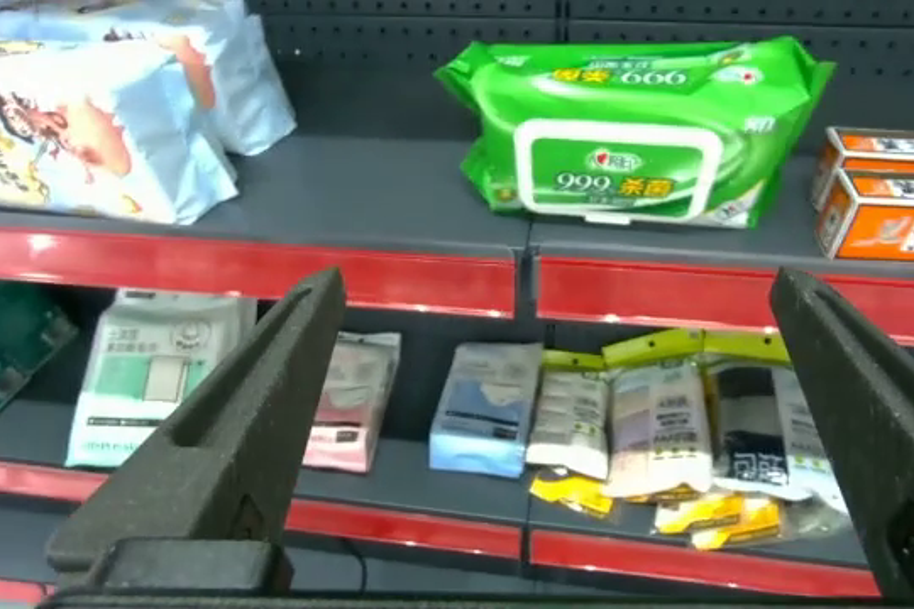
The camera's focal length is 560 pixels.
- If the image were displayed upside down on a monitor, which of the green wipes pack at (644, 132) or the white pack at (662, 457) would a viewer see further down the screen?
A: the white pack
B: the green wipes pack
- B
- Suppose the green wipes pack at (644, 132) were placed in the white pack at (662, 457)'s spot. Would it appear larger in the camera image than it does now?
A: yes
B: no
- B
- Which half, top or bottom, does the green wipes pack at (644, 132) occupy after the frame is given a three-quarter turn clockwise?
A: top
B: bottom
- A
